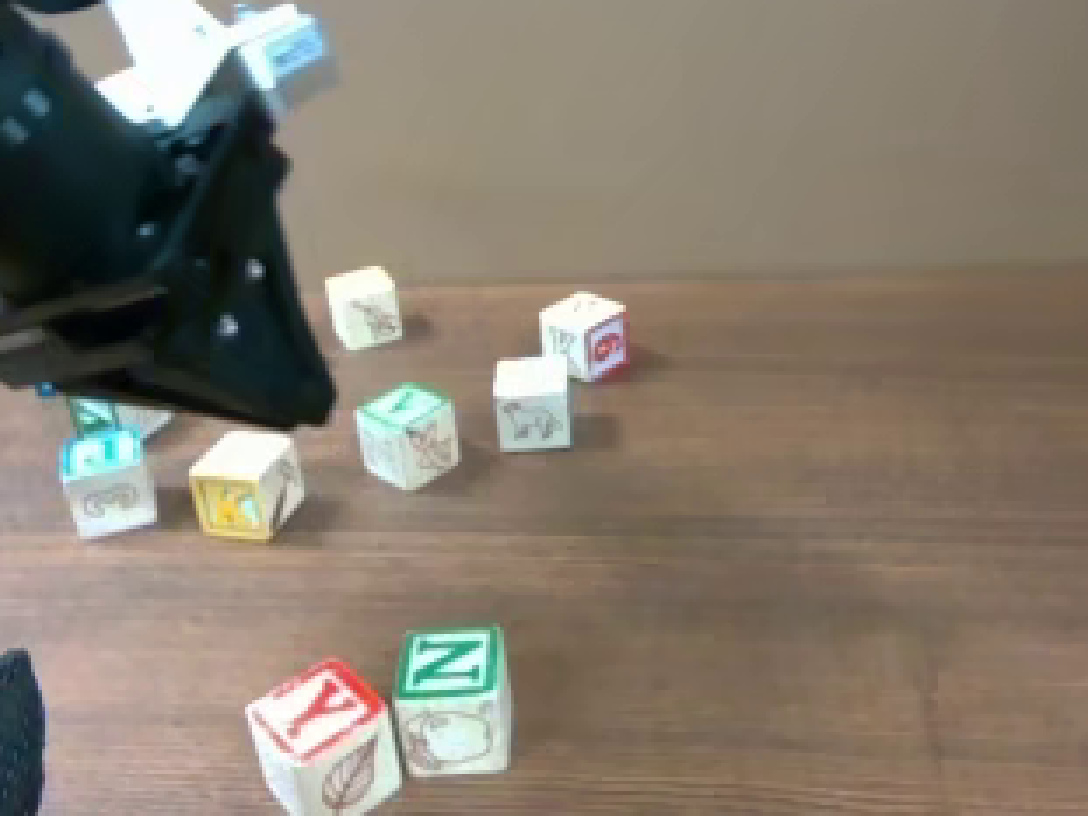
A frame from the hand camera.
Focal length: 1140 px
[INFO] the green-printed cube located at (449, 691) measured width: 0.03 m.
[INFO] d(the pale letter cube located at (316, 719), the green-printed cube located at (449, 691)): 0.04 m.
